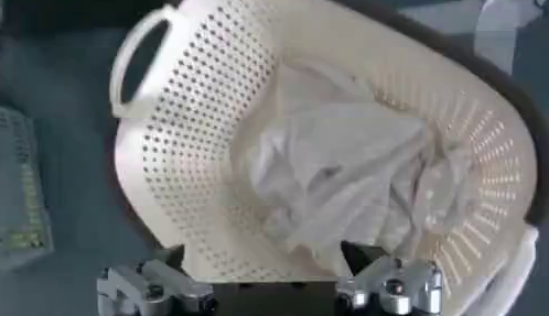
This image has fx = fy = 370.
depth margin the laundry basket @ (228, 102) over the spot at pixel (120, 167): 3.5 inches.
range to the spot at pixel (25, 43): 33.5 inches.
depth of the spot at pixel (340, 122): 17.4 inches.
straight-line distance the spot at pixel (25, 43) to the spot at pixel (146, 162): 27.0 inches.
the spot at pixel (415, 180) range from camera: 16.3 inches.
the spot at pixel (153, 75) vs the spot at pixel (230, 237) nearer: The spot at pixel (153, 75).
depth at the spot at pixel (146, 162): 16.6 inches.
